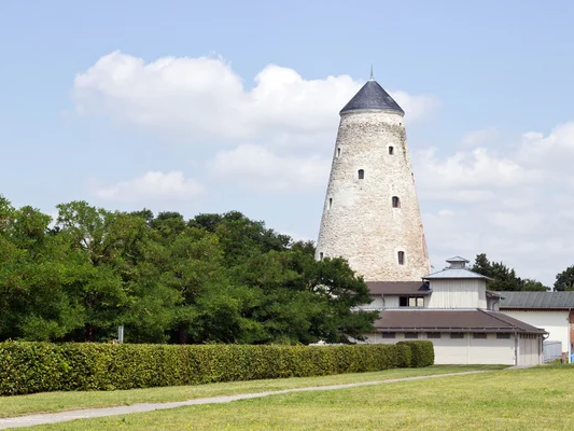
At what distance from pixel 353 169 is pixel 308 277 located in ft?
63.0

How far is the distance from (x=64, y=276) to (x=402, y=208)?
149 feet

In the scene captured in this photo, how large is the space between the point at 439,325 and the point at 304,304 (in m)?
16.1

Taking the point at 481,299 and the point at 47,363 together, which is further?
the point at 481,299

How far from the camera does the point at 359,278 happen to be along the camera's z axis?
2359 inches

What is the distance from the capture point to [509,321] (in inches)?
2679

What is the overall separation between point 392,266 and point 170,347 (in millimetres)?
43563

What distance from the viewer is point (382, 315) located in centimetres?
7089

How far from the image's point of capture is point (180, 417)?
20.6 meters

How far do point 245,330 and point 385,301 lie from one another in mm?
25779

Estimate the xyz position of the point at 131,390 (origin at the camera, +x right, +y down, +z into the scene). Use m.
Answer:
(-4.66, 5.26, 30.25)

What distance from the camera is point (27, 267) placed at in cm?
3186

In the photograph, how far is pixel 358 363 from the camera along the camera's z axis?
47416mm

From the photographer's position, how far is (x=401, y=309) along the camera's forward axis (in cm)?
7197

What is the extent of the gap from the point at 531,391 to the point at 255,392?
8.76 metres

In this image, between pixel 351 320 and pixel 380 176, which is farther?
pixel 380 176

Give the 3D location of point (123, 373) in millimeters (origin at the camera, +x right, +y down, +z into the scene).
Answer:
(-5063, 4880, 31101)

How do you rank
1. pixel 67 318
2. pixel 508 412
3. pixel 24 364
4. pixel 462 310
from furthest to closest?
pixel 462 310 > pixel 67 318 > pixel 24 364 > pixel 508 412

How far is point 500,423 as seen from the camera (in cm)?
2032

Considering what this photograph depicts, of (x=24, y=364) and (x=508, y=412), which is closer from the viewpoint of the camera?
(x=508, y=412)

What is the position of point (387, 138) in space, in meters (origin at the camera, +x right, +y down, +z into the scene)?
(7.59, -5.84, 76.47)

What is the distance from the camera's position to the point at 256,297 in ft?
167

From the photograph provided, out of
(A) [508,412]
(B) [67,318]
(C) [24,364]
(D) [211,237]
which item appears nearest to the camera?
(A) [508,412]
